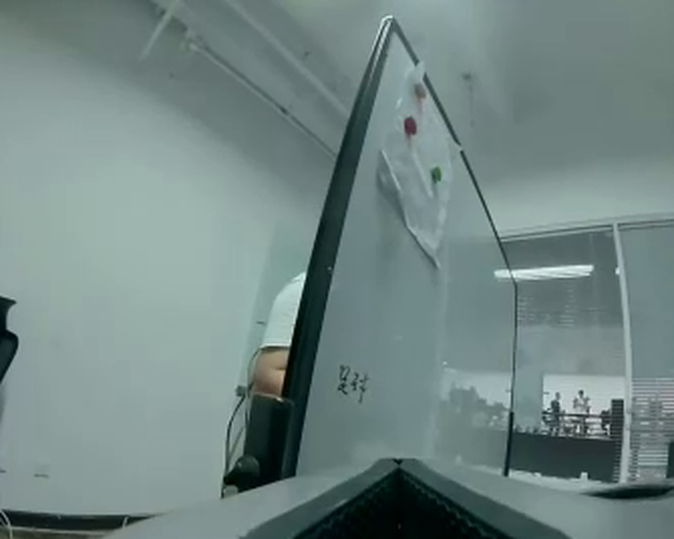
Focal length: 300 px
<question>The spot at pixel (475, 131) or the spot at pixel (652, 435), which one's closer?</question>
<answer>The spot at pixel (652, 435).</answer>
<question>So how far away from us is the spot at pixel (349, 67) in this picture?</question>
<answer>Roughly 2.32 m.</answer>
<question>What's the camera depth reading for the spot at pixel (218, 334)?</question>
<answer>Roughly 1.91 m.</answer>
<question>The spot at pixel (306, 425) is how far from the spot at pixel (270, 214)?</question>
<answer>Roughly 2.26 m.</answer>
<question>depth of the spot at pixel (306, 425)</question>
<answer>Roughly 0.23 m.</answer>
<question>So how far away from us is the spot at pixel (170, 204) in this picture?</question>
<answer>Roughly 1.81 m.</answer>
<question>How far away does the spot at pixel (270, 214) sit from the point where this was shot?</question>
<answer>Roughly 2.36 m.</answer>
